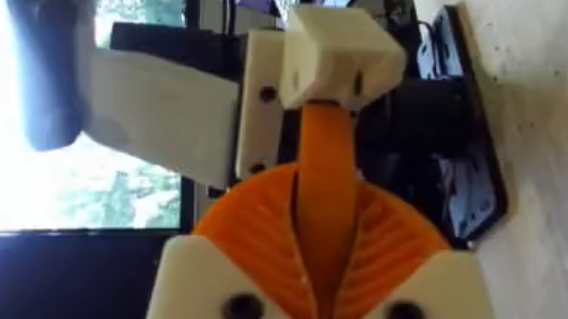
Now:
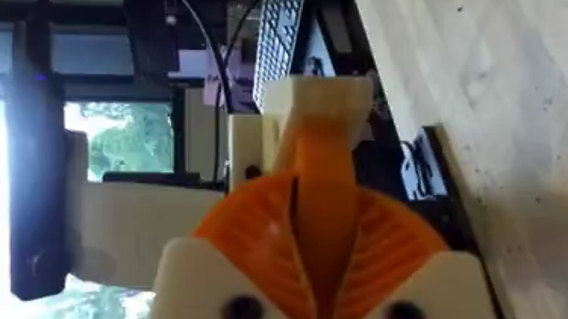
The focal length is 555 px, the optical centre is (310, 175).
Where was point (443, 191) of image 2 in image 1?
[458, 71]
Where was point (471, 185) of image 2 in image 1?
[489, 64]
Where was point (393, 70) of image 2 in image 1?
out of view
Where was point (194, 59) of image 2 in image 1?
out of view
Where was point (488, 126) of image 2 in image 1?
out of view
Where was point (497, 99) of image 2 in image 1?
out of view
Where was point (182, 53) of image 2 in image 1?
out of view
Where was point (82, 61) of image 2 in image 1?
out of view
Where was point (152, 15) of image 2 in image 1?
out of view
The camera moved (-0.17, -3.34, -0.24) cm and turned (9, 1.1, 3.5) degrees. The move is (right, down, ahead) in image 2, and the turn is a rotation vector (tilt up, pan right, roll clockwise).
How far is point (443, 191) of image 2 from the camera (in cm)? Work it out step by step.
Same point in image 1: (458, 71)
Lens distortion: small
Without the rotation = (458, 71) rotated by (-9, -1.1, -3.5) degrees = (440, 151)
Disparity in y = 151 - 191 = -40 px
Pixels from centre = 151 - 175 = -24 px
Depth = (focal length * move down - pixels from centre * move ahead) / disparity = (555 * (-3.34) - (-24) * (-0.24)) / (-40) = (-1853.7 - 5.76) / (-40) = -1859.46 / (-40) = 46.5 cm
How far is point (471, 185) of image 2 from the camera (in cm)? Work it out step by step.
Same point in image 1: (489, 64)
Lens distortion: small
Without the rotation = (489, 64) rotated by (-9, -1.1, -3.5) degrees = (470, 143)
Disparity in y = 143 - 185 = -42 px
Pixels from centre = 143 - 175 = -32 px
Depth = (focal length * move down - pixels from centre * move ahead) / disparity = (555 * (-3.34) - (-32) * (-0.24)) / (-42) = (-1853.7 - 7.68) / (-42) = -1861.38 / (-42) = 44.3 cm
